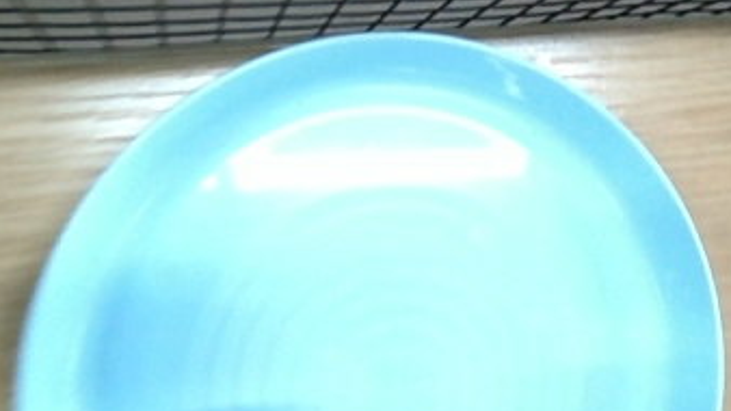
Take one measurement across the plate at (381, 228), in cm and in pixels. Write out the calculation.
True size: about 19.4 cm
Edge pixels: (21, 359), (721, 338)
Size in the image = sqrt((721 - 21)^2 + (359 - 338)^2) = 700 px
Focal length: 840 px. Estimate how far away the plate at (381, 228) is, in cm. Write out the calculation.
Distance = focal length * true size / size in the image = 840 * 19.4 / 700 = 23.3 cm
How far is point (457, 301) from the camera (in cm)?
24.5
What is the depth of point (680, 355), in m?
0.26
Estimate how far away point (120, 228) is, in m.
0.21
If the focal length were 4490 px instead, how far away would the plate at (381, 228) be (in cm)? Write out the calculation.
Distance = focal length * true size / size in the image = 4490 * 19.4 / 700 = 124.4 cm
